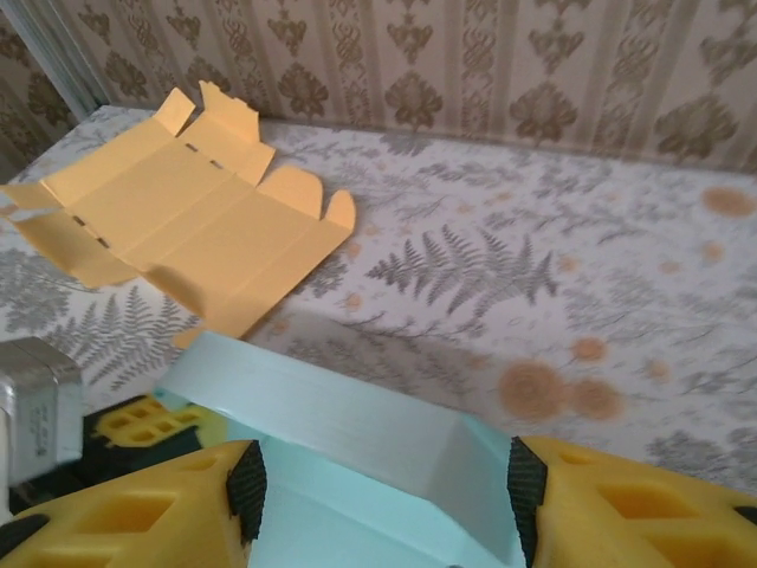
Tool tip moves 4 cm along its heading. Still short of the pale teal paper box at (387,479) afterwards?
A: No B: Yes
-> B
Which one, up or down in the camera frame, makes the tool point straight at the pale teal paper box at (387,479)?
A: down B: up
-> A
